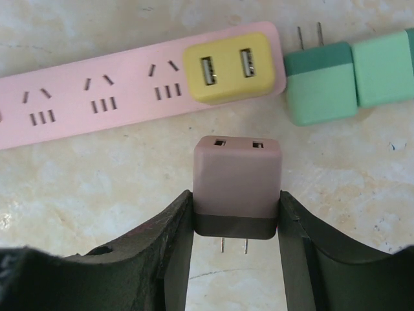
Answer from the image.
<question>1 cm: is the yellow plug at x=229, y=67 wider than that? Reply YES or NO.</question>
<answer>YES</answer>
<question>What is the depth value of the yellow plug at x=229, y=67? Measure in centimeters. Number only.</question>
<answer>12.5</answer>
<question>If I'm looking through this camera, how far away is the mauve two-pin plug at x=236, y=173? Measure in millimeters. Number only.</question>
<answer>123</answer>
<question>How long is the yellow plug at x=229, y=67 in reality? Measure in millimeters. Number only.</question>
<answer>39</answer>
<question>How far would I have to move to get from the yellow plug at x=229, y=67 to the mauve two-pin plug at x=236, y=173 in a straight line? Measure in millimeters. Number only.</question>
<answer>47</answer>
